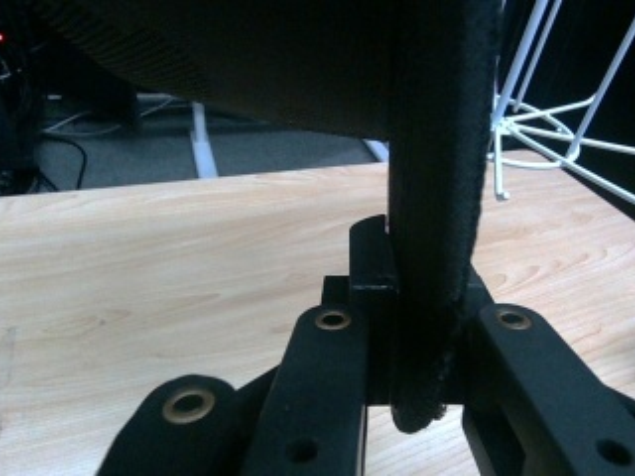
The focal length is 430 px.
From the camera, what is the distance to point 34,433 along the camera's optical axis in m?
0.292

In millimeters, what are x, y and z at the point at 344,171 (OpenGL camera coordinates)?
(38, 91, -590)

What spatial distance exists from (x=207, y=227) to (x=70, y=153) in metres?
1.404

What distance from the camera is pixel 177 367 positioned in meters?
0.335

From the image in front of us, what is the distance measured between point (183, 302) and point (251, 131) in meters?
1.615

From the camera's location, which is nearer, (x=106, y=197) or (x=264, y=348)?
(x=264, y=348)

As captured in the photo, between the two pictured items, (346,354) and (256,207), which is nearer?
(346,354)

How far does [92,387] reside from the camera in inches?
12.54

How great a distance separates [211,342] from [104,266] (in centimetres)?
13.4

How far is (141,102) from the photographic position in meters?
1.851

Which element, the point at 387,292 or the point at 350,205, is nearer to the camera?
the point at 387,292

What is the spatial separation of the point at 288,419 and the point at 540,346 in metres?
0.041

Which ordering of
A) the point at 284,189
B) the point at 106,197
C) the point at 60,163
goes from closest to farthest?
the point at 106,197, the point at 284,189, the point at 60,163

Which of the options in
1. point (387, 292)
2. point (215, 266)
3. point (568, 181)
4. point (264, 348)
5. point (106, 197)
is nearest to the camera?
point (387, 292)

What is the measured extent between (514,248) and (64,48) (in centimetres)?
174.1

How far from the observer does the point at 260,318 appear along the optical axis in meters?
0.379

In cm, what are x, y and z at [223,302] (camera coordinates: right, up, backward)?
(-8.2, -5.7, -38.9)

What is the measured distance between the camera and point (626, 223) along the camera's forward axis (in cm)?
55.9

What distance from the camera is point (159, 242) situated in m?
0.442

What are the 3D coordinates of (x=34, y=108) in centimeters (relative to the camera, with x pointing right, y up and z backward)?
(-102.1, 47.2, -165.6)

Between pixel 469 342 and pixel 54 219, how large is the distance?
1.562ft

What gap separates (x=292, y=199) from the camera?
52.3 cm

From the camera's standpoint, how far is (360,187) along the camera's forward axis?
0.559 meters
